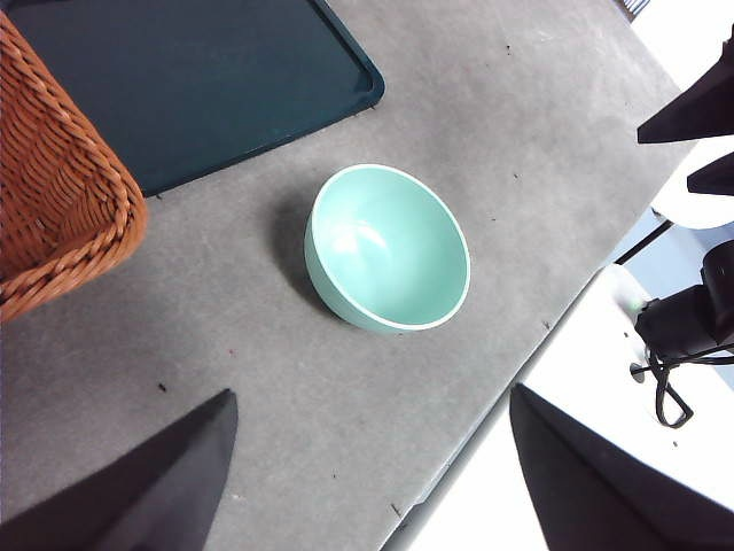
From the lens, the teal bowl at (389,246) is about 40 centimetres away.
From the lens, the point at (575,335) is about 48 centimetres away.
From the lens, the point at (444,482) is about 36 centimetres away.
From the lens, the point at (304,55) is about 45 centimetres away.
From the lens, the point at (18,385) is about 26 centimetres away.
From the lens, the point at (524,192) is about 53 centimetres away.
